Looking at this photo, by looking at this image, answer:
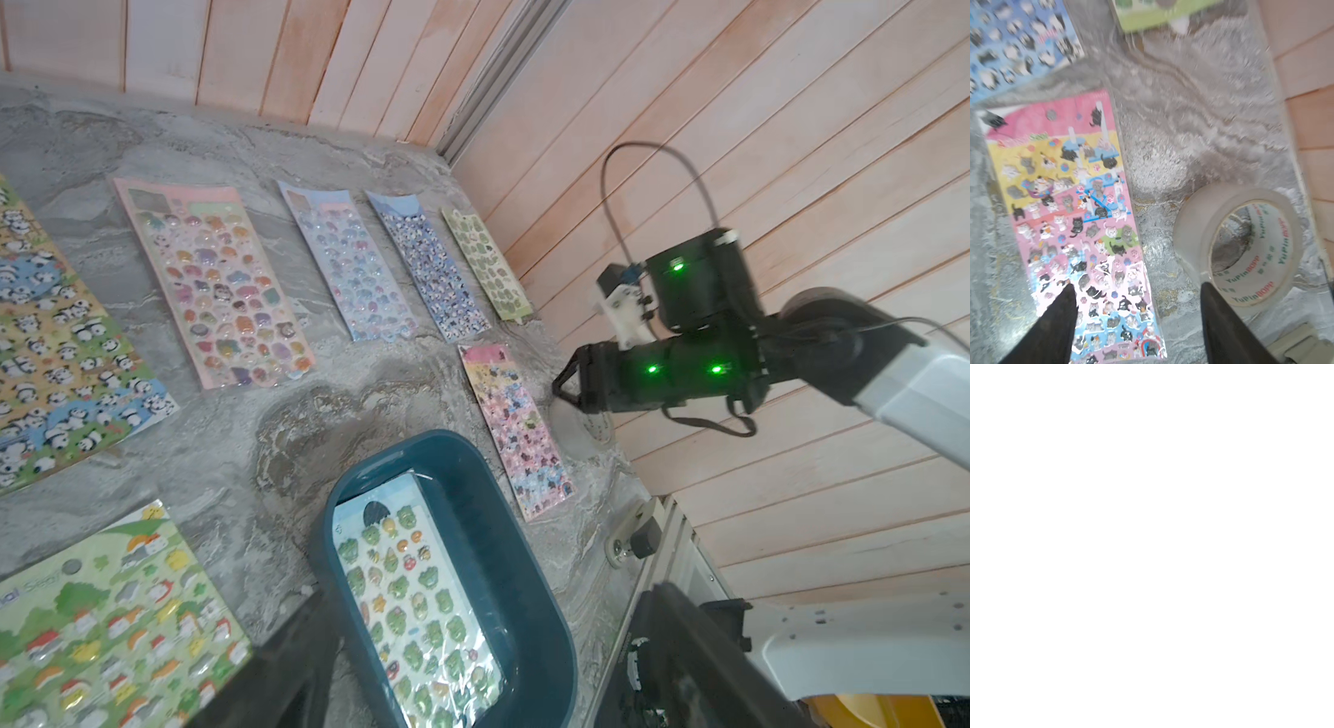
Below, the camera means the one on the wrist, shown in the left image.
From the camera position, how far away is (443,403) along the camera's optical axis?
468 millimetres

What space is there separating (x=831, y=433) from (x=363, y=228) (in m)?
0.70

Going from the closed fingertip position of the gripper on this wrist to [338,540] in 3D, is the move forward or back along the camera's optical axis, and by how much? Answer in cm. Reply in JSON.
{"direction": "forward", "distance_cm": 22.2}

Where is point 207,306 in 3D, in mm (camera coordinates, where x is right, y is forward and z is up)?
(-231, 345, 45)

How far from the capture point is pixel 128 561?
0.813 ft

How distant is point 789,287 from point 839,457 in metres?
0.24

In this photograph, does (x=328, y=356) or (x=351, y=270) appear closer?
(x=328, y=356)

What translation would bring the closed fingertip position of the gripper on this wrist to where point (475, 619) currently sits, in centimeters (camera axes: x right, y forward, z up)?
(-1.1, 26.8, -16.3)

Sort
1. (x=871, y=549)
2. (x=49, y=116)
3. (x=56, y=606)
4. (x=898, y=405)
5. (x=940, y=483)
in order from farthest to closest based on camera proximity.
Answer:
(x=871, y=549) > (x=940, y=483) > (x=49, y=116) > (x=898, y=405) > (x=56, y=606)

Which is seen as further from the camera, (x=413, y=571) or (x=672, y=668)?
(x=413, y=571)

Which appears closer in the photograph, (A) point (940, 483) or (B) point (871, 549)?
(A) point (940, 483)

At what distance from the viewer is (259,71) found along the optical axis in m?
0.47

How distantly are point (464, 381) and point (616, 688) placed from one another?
364 millimetres

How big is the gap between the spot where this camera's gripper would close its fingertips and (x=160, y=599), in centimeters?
26.6

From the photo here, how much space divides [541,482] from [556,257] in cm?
38.5

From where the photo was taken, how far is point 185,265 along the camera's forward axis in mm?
349

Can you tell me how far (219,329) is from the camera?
343 mm

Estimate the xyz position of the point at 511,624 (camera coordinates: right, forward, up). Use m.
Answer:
(0.025, 0.378, -0.230)

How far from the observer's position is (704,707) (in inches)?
2.78

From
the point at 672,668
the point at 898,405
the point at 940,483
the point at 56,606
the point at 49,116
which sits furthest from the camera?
the point at 940,483

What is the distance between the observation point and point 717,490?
67.9 cm

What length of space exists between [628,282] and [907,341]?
218 mm

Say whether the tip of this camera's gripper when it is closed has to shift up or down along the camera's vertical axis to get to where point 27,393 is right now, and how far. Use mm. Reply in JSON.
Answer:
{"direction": "up", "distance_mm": 35}

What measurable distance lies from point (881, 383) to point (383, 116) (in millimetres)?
660

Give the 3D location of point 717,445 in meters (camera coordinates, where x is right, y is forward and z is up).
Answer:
(0.382, 0.661, -0.126)

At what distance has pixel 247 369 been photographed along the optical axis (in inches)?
13.48

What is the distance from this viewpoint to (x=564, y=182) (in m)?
0.68
